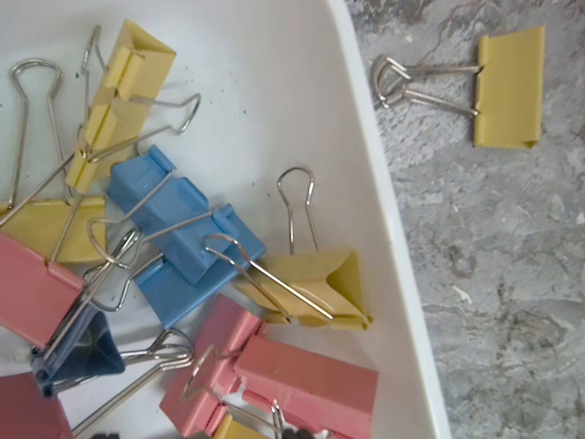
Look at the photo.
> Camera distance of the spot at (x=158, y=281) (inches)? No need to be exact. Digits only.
6
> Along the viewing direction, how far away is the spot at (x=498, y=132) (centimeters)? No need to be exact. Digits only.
23
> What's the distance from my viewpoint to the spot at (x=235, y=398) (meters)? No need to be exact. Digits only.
0.18
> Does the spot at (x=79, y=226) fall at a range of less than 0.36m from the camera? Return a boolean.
True
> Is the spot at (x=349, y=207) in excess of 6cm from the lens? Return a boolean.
True
